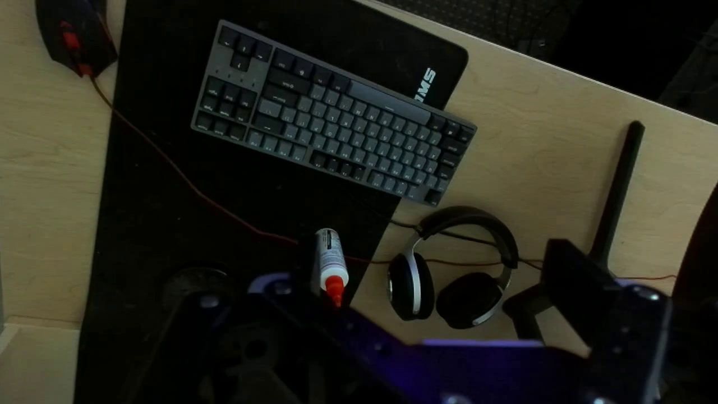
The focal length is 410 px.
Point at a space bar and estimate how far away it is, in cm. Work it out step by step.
Location: (360, 91)
Endpoints: (350, 87), (428, 119)
Size in pixels = sqrt((428 - 350)^2 + (119 - 87)^2) = 84 px
Real size: about 11.2 cm
Distance = focal length * real size / size in pixels = 410 * 11.2 / 84 = 54.7 cm
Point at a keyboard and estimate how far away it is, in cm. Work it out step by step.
Location: (285, 105)
Endpoints: (205, 73), (453, 172)
Size in pixels = sqrt((453 - 205)^2 + (172 - 73)^2) = 267 px
Real size: about 35.0 cm
Distance = focal length * real size / size in pixels = 410 * 35.0 / 267 = 53.7 cm
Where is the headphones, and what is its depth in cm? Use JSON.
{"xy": [469, 299], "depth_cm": 70.3}
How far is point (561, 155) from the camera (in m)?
0.637
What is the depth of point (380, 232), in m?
0.651
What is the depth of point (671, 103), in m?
1.011
